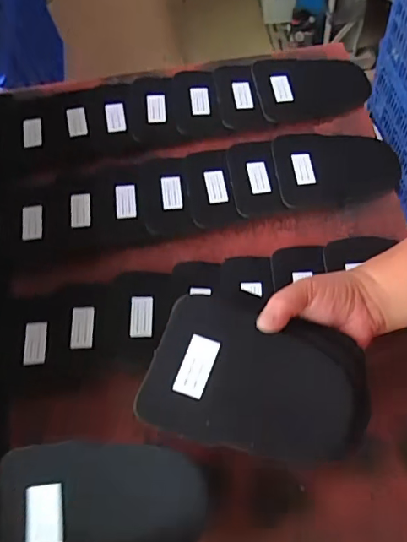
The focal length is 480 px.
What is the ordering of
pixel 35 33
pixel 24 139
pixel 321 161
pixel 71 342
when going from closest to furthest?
pixel 71 342, pixel 321 161, pixel 24 139, pixel 35 33

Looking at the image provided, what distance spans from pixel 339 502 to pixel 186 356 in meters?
0.202

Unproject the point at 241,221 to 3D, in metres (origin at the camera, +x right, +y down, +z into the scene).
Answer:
(0.044, -0.053, 0.524)

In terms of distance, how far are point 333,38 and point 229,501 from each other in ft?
4.987

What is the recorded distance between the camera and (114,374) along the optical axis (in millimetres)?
468

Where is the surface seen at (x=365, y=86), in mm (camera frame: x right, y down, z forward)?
(200, -225, 576)

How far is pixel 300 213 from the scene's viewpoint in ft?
1.718

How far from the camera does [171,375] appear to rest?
34.2cm

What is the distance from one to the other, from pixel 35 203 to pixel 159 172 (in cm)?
14.1

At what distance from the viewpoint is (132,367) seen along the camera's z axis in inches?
18.33

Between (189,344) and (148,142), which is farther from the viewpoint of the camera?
(148,142)

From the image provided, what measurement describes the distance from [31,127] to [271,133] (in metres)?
0.284

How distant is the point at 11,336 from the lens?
19.70 inches

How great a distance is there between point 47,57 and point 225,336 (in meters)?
1.504

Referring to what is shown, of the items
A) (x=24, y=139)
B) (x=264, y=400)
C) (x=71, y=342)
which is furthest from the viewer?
(x=24, y=139)

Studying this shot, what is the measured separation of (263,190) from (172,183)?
102 millimetres

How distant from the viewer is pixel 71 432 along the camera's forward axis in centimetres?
45.1

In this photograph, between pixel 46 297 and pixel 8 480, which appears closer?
pixel 8 480

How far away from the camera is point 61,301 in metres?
0.501

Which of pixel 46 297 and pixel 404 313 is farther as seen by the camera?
pixel 46 297

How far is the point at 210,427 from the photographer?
330 millimetres

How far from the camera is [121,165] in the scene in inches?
22.55

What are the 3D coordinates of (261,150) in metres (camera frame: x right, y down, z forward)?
(0.069, -0.138, 0.553)
